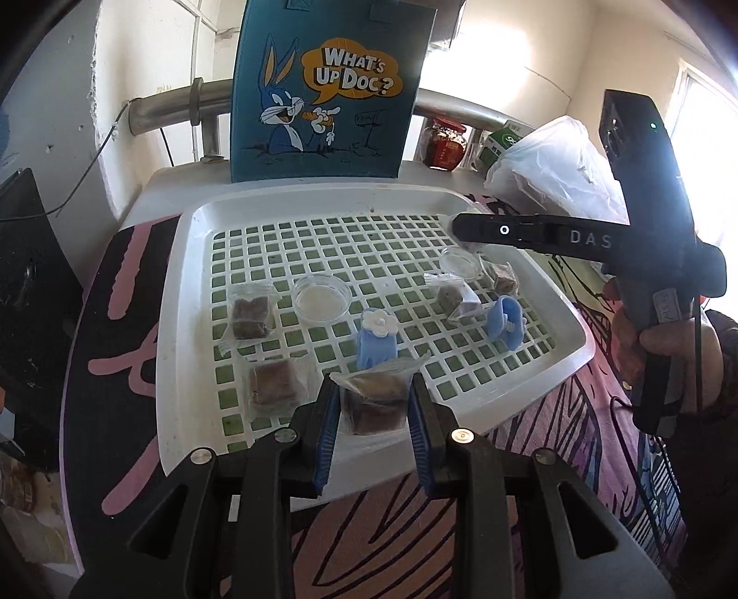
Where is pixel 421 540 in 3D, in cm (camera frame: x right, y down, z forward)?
(2.7, 12.5, 11.3)

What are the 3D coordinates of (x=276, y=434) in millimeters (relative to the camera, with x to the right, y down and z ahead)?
(-29, 39, 78)

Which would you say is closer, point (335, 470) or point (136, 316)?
point (335, 470)

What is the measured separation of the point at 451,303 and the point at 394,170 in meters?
0.290

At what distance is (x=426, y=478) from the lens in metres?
0.069

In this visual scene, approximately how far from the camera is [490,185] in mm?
423

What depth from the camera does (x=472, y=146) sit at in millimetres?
508

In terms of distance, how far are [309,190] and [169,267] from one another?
15.1 cm

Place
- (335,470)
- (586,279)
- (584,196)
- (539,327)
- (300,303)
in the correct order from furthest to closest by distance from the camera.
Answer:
(584,196)
(586,279)
(539,327)
(300,303)
(335,470)

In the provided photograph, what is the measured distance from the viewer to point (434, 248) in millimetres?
269

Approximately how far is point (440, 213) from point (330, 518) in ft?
1.057

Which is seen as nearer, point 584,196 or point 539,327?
point 539,327

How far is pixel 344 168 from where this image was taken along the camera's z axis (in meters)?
0.379

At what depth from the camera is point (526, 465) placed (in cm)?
6.6

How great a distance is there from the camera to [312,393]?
150mm

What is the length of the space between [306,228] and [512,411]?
222mm

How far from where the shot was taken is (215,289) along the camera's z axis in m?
0.185
